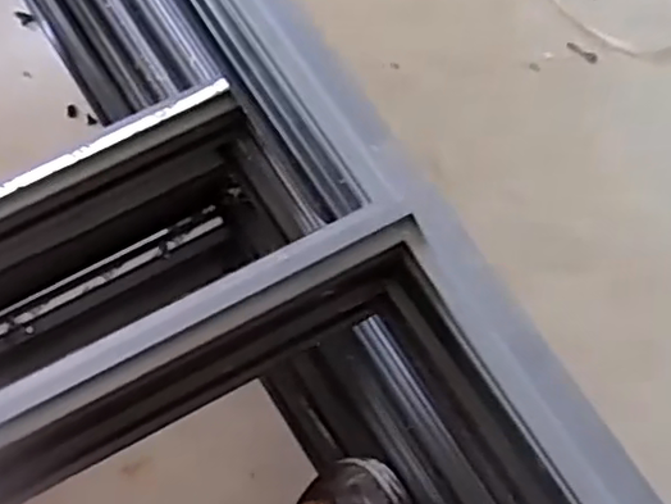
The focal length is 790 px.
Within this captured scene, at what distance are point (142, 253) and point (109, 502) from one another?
287mm

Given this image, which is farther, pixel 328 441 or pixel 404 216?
pixel 328 441

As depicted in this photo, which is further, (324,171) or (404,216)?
(324,171)

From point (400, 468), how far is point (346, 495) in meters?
0.06

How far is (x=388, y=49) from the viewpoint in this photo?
1.17 metres

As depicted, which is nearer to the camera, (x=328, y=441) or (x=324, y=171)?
(x=324, y=171)

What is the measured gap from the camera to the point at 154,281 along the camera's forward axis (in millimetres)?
798

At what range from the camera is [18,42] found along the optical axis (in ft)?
3.54

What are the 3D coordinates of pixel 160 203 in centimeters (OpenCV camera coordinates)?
(-17.4, -4.7, 77.2)

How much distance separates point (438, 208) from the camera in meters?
0.58

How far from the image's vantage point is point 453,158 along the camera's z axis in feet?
3.72

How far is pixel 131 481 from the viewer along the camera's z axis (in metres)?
0.84

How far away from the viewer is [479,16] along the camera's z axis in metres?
1.22

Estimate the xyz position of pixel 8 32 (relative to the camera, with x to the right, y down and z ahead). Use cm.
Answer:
(-45.6, -30.3, 108.4)

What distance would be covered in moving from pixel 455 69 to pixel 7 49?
24.37 inches

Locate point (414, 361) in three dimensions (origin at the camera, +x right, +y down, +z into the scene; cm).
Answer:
(5.9, 8.8, 63.4)

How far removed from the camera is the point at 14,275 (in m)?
0.73

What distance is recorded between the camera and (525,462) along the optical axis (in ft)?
1.85

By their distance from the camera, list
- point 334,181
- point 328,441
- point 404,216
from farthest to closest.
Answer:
point 328,441
point 334,181
point 404,216

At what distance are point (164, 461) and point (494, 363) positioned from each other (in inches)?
17.27

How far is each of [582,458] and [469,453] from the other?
0.10m

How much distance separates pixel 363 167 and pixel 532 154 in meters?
0.56

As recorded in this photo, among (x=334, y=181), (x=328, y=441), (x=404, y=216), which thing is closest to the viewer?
(x=404, y=216)
